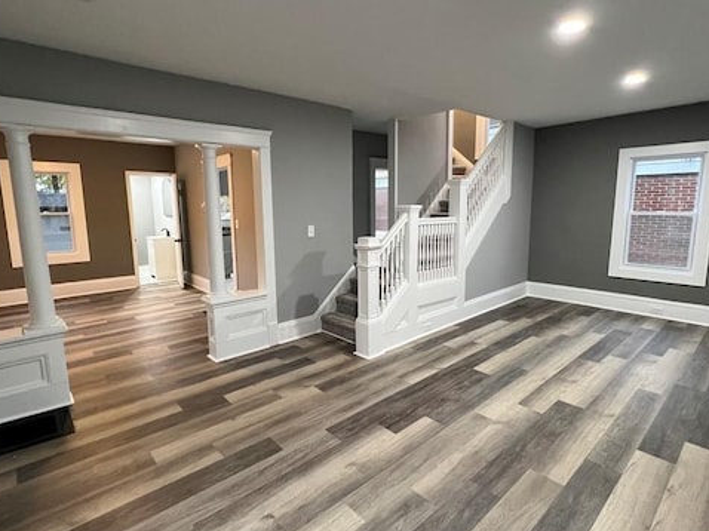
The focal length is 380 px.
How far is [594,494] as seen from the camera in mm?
1976

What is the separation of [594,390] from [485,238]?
8.24 ft

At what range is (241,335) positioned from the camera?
151 inches

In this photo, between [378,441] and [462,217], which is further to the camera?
[462,217]

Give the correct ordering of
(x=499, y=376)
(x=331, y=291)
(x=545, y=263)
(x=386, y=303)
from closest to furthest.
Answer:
(x=499, y=376)
(x=386, y=303)
(x=331, y=291)
(x=545, y=263)

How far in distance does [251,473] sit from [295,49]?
2.79 meters

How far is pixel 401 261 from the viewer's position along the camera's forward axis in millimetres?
4042

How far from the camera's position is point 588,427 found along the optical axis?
253 cm

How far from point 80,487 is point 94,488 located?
0.27ft

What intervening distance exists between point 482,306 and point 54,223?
7.14 m

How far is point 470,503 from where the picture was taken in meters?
1.93

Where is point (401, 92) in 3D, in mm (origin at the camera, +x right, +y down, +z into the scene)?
(478, -1761, 3799)

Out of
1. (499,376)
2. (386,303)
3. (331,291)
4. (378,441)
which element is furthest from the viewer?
(331,291)

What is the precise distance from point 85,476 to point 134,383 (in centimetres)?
118

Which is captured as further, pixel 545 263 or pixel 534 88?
pixel 545 263

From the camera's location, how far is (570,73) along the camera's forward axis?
10.6ft

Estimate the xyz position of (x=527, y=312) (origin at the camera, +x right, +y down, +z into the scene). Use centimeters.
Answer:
(239, 64, 518)

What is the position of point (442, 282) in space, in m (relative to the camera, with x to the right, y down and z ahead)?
(1.06, 0.20, 4.49)

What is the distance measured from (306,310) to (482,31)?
3150 millimetres

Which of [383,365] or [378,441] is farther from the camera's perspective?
[383,365]

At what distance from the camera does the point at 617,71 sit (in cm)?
320

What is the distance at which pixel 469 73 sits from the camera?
3226 millimetres

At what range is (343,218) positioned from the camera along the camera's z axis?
4518mm
